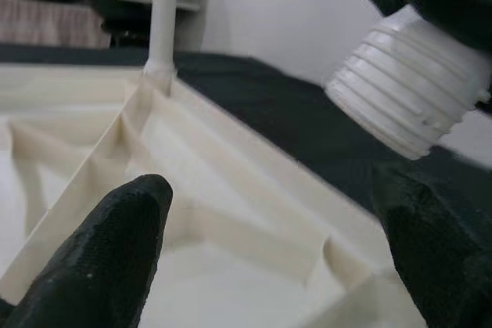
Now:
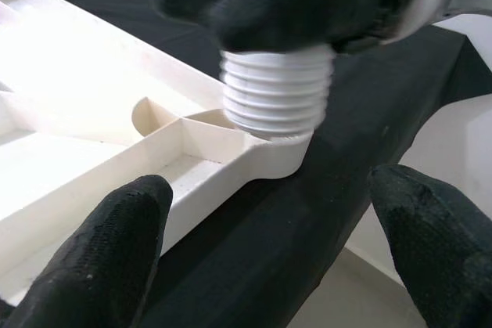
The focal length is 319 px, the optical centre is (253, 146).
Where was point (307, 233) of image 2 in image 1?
out of view
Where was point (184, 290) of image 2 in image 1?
out of view
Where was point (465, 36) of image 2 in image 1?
out of view
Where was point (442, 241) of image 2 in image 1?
on the gripper
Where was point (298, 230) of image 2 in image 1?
out of view
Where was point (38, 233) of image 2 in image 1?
out of view
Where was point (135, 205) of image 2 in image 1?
on the gripper
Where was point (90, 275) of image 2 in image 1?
on the gripper
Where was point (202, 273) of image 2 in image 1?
out of view
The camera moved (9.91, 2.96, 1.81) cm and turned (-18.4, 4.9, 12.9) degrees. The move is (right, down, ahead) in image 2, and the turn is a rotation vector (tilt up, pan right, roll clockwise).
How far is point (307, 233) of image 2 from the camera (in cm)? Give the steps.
In image 1: out of view, so can't triangulate
Depth ~ 21.8 cm
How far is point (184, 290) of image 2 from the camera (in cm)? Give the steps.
In image 1: out of view, so can't triangulate
Depth ~ 17.9 cm
